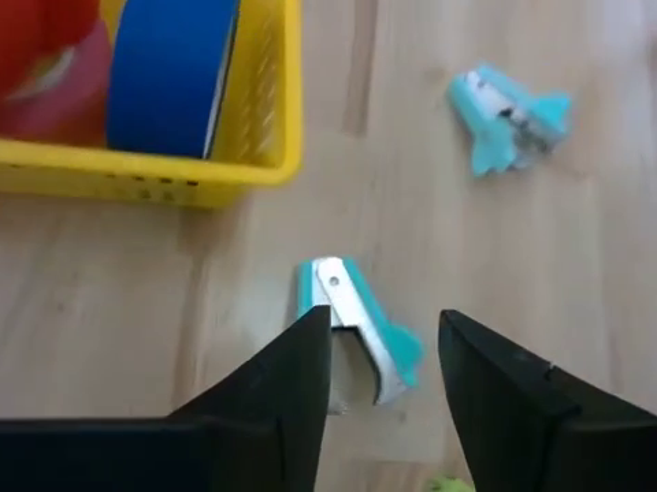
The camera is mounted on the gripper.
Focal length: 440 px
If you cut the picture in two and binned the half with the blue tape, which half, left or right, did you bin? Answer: left
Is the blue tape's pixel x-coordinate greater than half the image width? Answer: no
